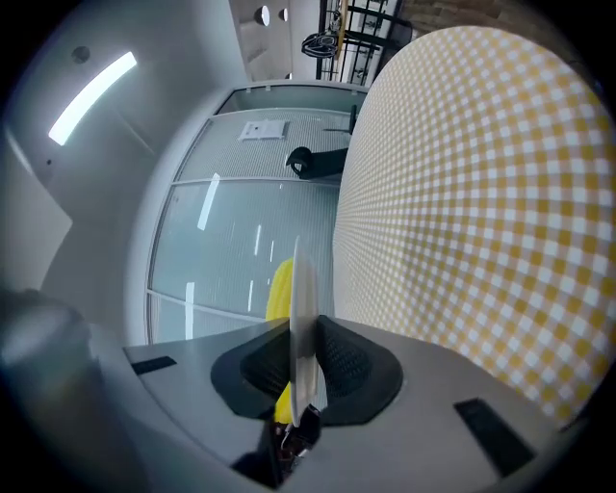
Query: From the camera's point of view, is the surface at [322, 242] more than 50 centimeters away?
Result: yes
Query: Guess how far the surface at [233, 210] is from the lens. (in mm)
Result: 1081 millimeters
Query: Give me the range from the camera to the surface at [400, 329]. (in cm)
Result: 20.9 centimeters
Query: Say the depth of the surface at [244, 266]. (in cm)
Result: 99.5 centimeters
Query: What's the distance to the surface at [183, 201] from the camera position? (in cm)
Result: 110.0 centimeters
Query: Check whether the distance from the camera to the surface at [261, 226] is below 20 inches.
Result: no
